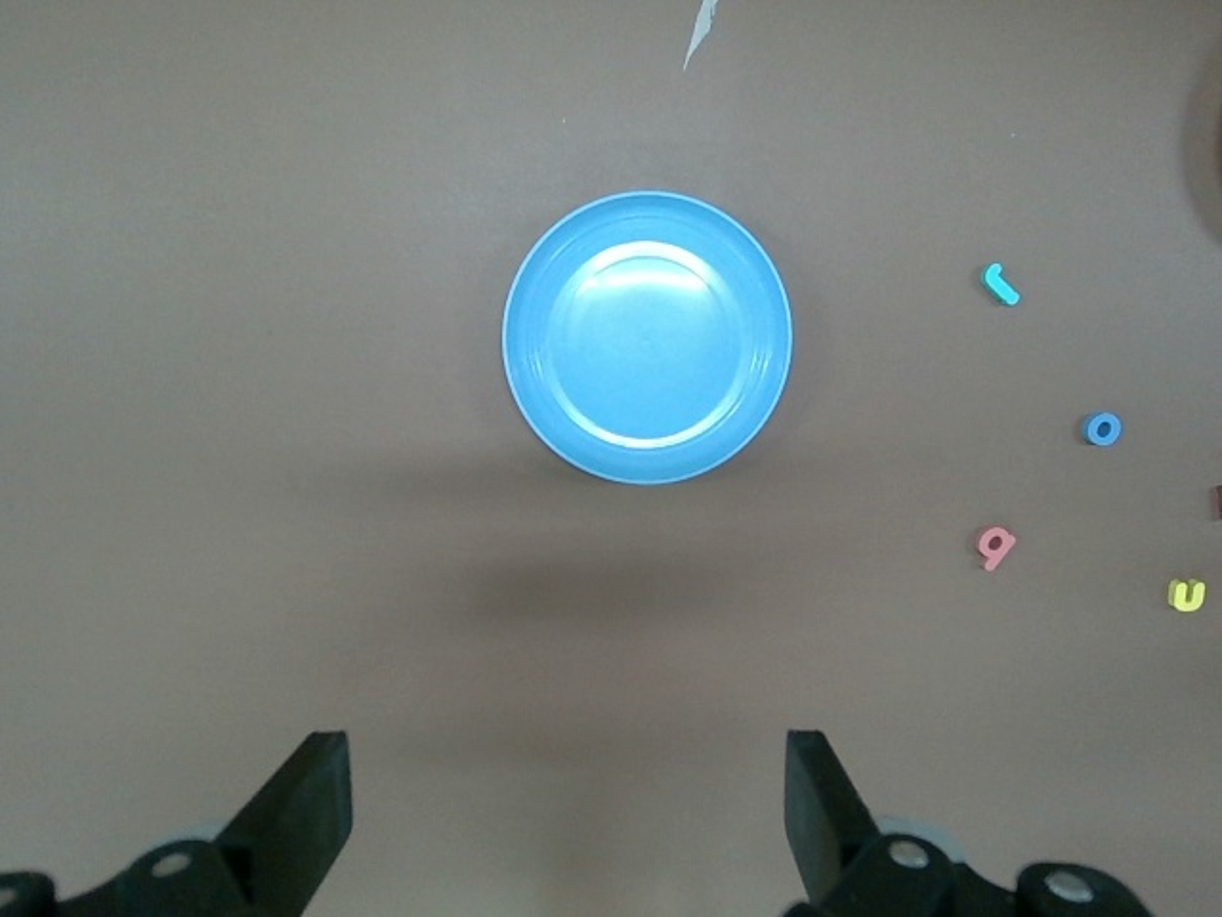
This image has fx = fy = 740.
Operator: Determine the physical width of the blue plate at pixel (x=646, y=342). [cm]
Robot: 19.8 centimeters
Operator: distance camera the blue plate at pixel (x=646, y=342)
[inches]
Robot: 20.7 inches
